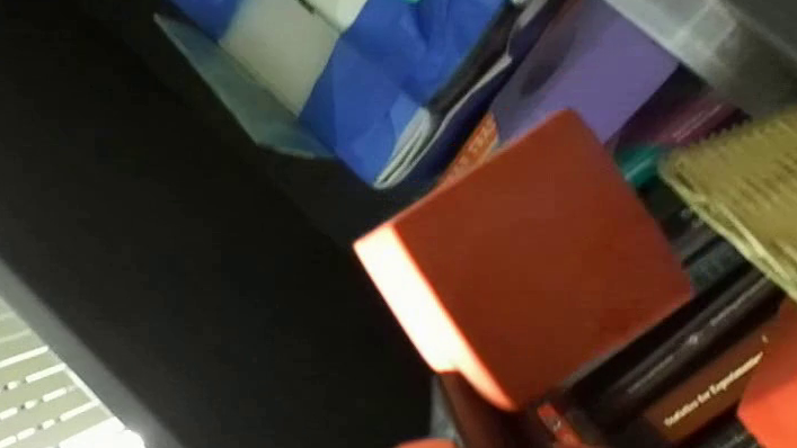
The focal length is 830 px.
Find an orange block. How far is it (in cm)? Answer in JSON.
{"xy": [522, 266], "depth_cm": 14.7}
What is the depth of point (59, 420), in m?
4.172
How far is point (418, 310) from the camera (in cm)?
15.8
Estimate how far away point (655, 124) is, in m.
0.494
